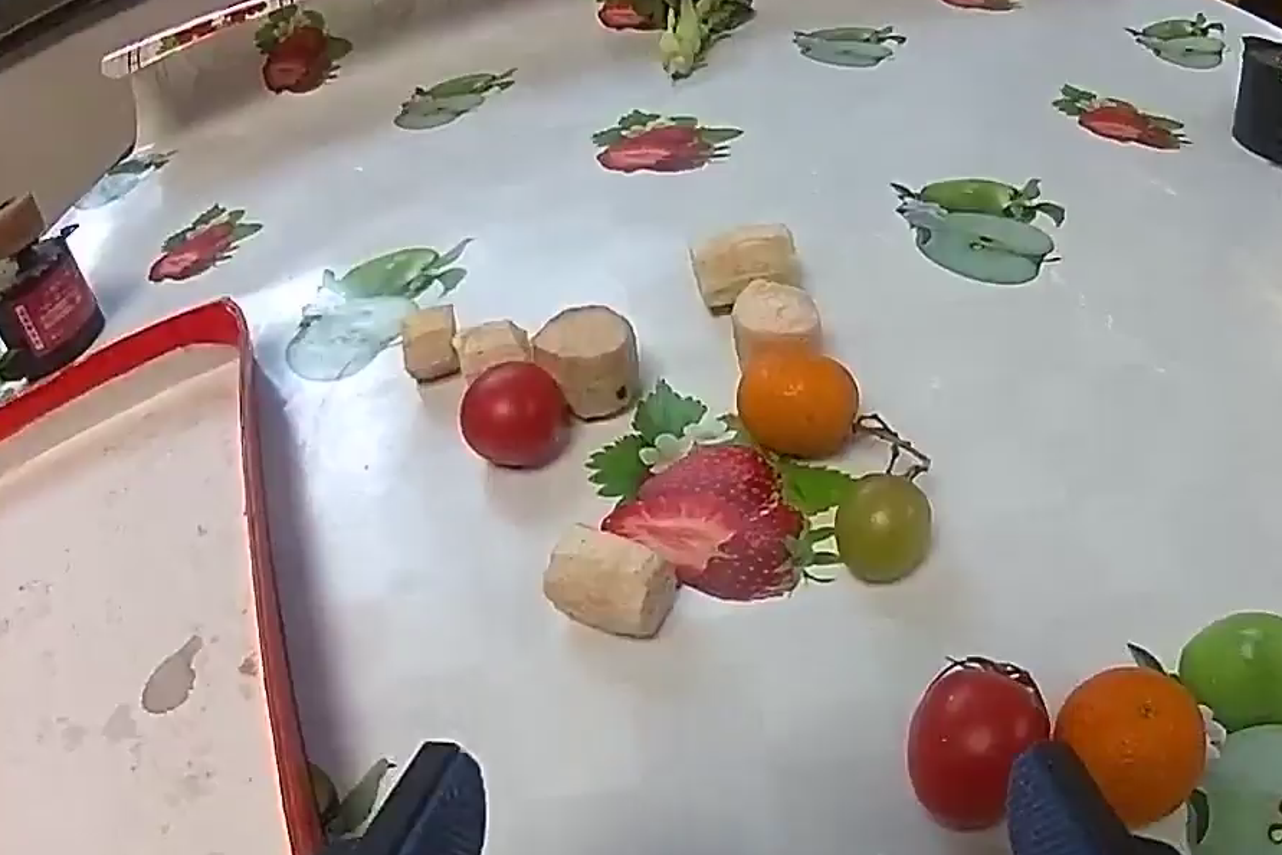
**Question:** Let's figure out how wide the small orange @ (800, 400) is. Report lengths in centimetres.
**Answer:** 4 cm

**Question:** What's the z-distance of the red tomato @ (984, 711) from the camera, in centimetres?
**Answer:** 18 cm

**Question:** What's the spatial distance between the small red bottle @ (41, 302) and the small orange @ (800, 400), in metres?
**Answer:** 0.39 m

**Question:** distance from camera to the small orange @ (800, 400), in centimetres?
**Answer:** 25 cm

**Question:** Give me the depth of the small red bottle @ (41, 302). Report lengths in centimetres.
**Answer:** 33 cm

